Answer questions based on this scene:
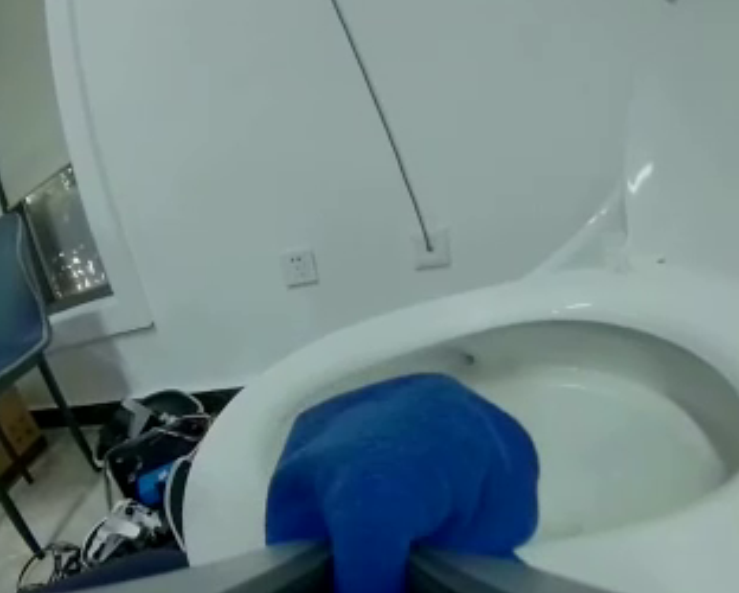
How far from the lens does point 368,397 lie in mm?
121

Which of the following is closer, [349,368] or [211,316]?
[349,368]

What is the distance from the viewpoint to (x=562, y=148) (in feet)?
2.574

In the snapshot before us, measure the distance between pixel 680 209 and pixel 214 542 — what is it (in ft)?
1.498

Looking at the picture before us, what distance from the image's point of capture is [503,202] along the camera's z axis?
2.761ft

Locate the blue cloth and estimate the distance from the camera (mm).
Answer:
(396, 456), 97 mm

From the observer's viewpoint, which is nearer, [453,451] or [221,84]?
[453,451]

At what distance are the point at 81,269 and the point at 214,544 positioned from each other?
5.956ft

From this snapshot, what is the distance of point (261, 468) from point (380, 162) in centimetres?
79.4

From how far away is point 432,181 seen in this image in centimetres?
84.9

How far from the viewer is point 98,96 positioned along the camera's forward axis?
86.1cm

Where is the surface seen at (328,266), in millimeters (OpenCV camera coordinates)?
(-107, -78, 932)

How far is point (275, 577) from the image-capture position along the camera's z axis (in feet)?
0.216

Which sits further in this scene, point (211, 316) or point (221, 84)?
point (211, 316)

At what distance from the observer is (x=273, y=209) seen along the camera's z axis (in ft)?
2.982

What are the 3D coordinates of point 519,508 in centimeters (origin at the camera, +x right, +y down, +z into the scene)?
(5.5, 7.4, 10.7)

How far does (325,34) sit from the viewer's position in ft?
2.546

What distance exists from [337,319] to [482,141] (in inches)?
22.48
